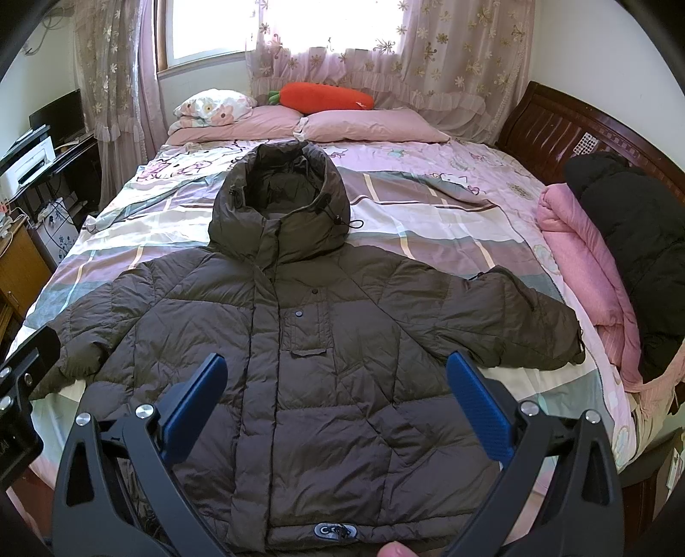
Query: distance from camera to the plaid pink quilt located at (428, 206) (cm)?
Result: Its depth is about 67.8cm.
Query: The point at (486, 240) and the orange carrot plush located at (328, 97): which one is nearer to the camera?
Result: Closer: the point at (486, 240)
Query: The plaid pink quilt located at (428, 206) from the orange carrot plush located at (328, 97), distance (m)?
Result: It comes to 0.879m.
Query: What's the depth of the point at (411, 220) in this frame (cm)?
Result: 61.5cm from the camera.
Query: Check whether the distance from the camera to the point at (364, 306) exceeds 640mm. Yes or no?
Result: no
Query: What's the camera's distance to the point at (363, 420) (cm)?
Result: It's roughly 29.5cm from the lens.
